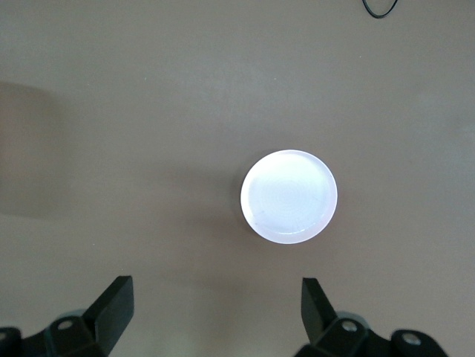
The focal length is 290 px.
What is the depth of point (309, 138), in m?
0.549
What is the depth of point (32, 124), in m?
0.551
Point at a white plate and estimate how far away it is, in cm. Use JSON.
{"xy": [289, 195], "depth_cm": 56.4}
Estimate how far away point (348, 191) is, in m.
0.566
